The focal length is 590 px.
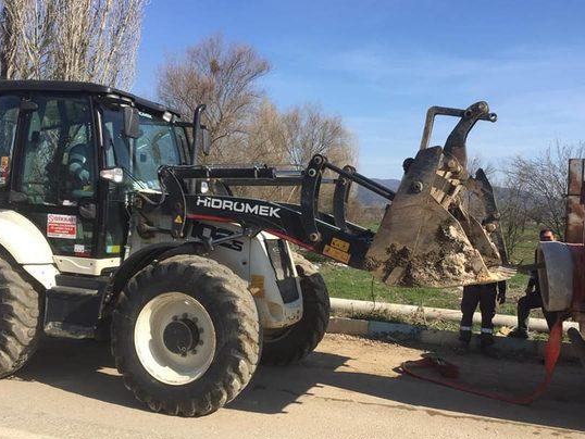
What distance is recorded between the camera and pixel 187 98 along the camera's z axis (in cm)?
2936

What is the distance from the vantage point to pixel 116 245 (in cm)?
568

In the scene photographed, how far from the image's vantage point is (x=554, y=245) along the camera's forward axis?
489cm

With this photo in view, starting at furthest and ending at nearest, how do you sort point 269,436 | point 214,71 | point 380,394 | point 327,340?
1. point 214,71
2. point 327,340
3. point 380,394
4. point 269,436

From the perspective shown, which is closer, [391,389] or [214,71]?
[391,389]

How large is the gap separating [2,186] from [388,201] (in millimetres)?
3774

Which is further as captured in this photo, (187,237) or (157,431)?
(187,237)

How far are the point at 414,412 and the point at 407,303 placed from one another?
4521mm

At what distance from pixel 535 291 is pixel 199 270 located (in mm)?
4448

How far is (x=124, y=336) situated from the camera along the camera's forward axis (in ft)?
16.3

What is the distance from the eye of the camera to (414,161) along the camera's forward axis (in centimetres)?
471

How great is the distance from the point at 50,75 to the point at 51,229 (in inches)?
283

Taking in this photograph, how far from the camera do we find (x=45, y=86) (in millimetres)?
5655

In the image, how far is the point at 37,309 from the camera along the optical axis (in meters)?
5.45

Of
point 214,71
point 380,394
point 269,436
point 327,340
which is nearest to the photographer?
point 269,436

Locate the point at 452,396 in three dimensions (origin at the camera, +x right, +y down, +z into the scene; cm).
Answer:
(153, 168, 552)

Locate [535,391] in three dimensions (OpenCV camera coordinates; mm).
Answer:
(2251, 1596, 5359)

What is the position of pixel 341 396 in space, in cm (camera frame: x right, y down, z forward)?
(46, 165, 545)

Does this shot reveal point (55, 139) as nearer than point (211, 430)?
No

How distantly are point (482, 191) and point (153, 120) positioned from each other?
11.2 feet

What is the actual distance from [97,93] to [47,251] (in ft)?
5.17

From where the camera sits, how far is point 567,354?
689 cm

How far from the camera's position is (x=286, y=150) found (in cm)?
3607
